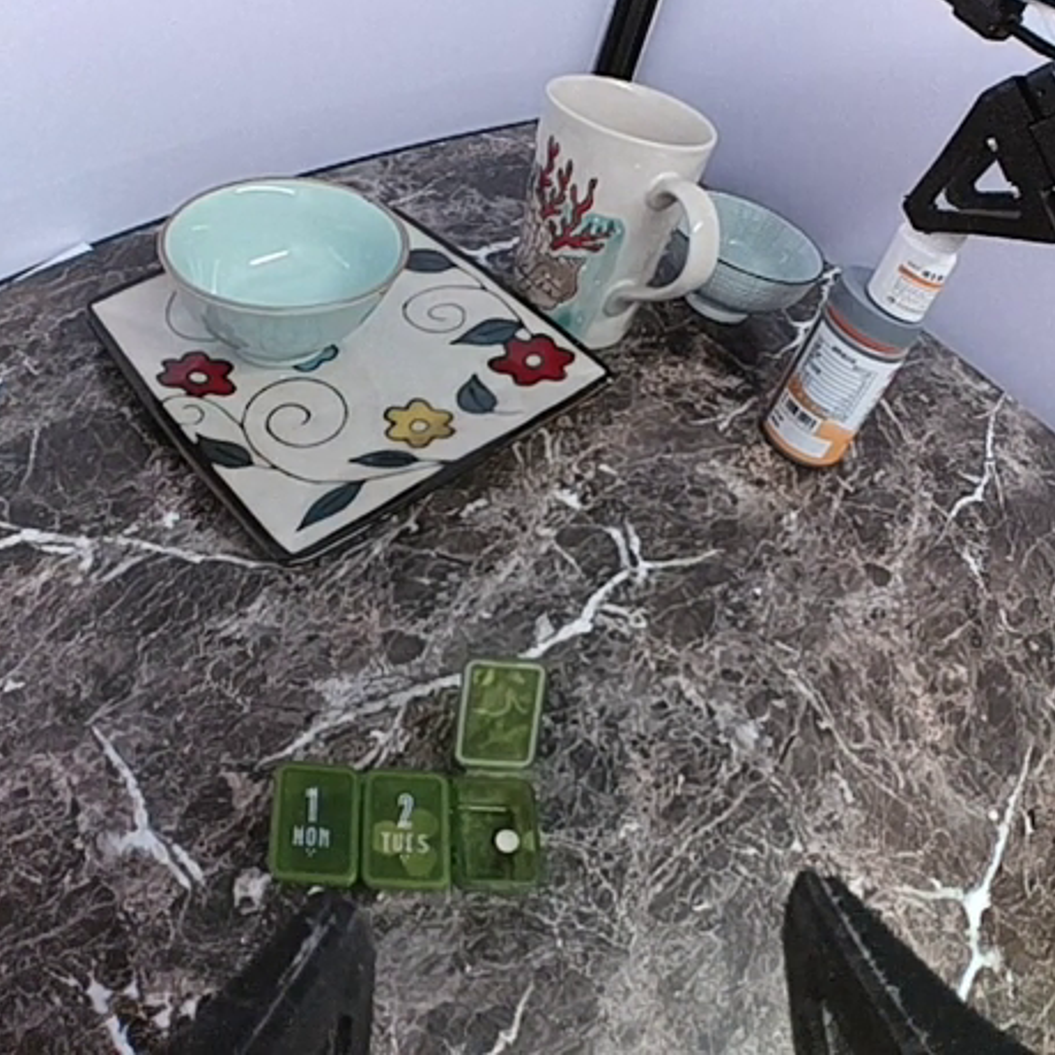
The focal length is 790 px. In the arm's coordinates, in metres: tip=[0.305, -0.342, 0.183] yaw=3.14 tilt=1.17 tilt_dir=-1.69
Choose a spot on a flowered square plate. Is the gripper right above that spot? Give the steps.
Flowered square plate: pixel (322, 444)
Going straight down, the gripper lands at: (441, 1023)
Error right in the image: about -0.074 m
Error up in the image: about 0.232 m
Image right, in the arm's axes = (cos(yaw), sin(yaw)) = (cos(3.14), sin(3.14)) = (-1.000, 0.002)
Image up, in the arm's axes = (-sin(yaw), cos(yaw)) = (-0.002, -1.000)
Move = error right * image right + error up * image up = -0.074 * (-1.000, 0.002) + 0.232 * (-0.002, -1.000) = (0.074, -0.232) m
New position = tip + move = (0.305, -0.342) + (0.074, -0.232) = (0.379, -0.574) m
Length of the move = sqrt(0.074^2 + (-0.232)^2) = 0.244 m
Lined up (within 0.02 m)? 0.244 >= 0.02, so no
